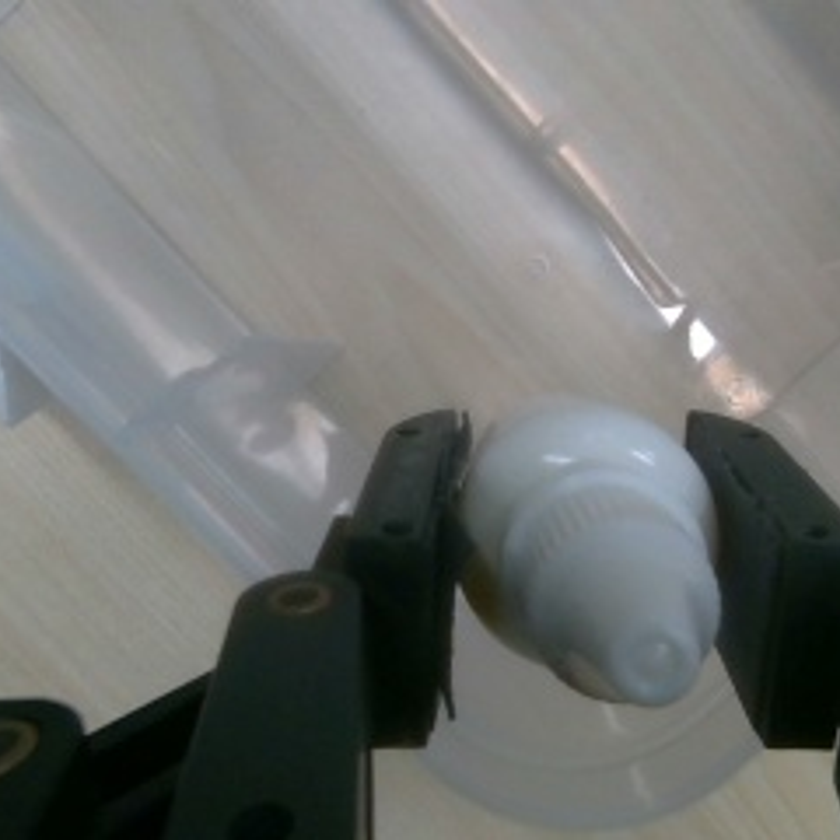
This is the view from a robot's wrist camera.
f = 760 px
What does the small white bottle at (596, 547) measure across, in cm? 2.6
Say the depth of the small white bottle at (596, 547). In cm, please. 7.4
